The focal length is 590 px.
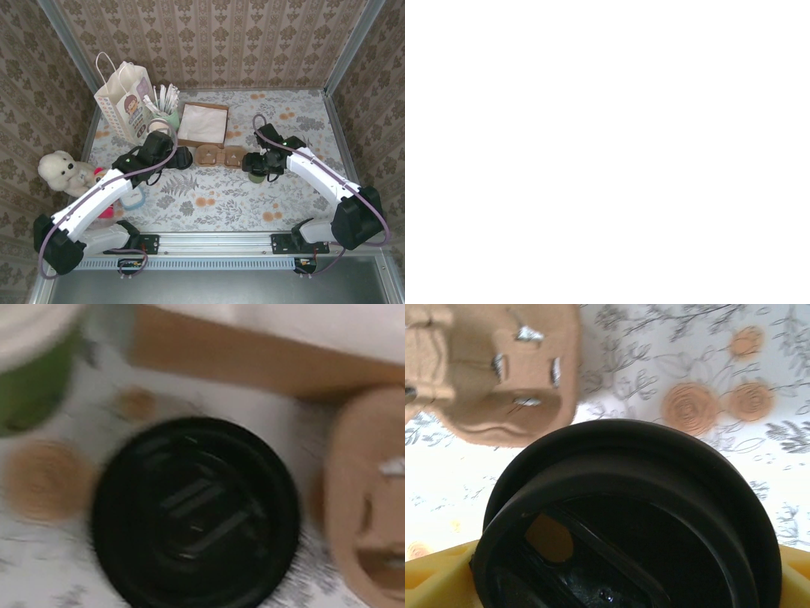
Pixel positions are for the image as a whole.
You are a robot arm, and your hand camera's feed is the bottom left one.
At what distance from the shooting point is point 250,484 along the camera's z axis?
0.262 m

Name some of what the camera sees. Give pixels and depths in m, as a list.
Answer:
- loose black lid (195, 524): 0.262 m

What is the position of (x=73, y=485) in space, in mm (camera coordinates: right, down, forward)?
(-60, 14, 276)

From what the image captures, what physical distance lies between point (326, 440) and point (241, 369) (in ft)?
0.195

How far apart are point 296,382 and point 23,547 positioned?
15.0 cm

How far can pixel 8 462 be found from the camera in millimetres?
275

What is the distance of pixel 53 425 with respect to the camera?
11.15 inches

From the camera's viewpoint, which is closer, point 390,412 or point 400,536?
point 390,412

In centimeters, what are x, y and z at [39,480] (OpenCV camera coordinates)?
(-7.5, 1.2, 27.4)

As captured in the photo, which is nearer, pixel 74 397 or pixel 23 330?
pixel 23 330

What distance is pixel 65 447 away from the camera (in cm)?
28.1

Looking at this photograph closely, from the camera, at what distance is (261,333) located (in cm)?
25.7

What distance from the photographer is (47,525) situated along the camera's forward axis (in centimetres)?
26.8

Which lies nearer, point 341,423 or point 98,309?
point 341,423

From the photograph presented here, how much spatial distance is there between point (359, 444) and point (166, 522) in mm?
96

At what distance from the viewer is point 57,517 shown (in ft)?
0.887

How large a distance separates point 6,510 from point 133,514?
2.39 inches

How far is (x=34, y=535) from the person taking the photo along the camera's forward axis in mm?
266
